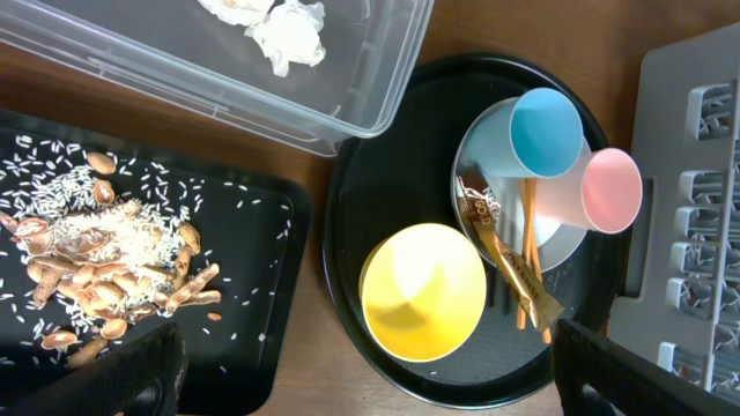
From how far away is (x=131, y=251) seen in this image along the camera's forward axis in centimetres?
28.6

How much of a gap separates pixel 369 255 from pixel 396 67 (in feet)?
0.509

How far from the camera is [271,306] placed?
329 millimetres

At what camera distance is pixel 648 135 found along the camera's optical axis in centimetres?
45.7

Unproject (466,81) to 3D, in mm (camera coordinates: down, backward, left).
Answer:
(-133, -390, -100)

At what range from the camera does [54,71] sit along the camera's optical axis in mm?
279

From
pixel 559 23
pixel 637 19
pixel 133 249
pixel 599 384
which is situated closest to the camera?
pixel 599 384

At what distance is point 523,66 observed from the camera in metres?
0.393

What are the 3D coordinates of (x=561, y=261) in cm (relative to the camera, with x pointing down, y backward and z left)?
(5.8, -40.8, -20.8)

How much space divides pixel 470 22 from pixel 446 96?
3.55 inches

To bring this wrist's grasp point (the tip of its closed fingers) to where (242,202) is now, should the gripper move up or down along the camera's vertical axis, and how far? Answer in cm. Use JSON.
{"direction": "up", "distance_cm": 3.9}

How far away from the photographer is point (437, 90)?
1.246ft

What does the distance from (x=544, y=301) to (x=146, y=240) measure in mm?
353

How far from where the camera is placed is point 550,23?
1.429 feet

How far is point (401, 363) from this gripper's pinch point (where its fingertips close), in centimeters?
29.7

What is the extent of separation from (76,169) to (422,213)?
0.957 ft

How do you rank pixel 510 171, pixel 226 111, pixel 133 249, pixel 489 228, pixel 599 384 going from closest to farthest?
1. pixel 599 384
2. pixel 133 249
3. pixel 226 111
4. pixel 510 171
5. pixel 489 228

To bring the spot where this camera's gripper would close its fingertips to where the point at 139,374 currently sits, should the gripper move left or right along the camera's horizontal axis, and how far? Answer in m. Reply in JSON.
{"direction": "left", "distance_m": 0.047}

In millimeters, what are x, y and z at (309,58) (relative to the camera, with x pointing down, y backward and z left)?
(-124, -307, 51)

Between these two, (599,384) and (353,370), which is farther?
(353,370)

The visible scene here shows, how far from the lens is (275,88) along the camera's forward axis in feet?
1.080

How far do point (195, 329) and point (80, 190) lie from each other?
0.457 ft

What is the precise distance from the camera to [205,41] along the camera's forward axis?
0.311m

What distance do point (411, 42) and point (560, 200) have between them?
0.210 metres

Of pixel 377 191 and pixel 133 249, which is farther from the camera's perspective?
pixel 377 191

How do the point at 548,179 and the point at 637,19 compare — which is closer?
the point at 548,179

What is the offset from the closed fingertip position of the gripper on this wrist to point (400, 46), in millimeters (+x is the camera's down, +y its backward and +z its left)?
(-149, -172, -22)
